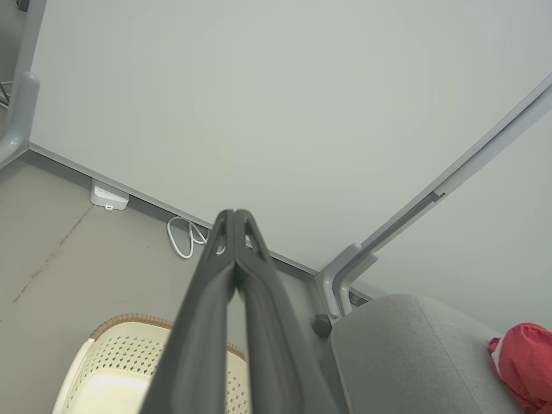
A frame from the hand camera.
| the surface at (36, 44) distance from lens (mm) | 493 |
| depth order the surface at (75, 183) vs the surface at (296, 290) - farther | surface at (296, 290) |
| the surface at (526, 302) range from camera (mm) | 1211 |
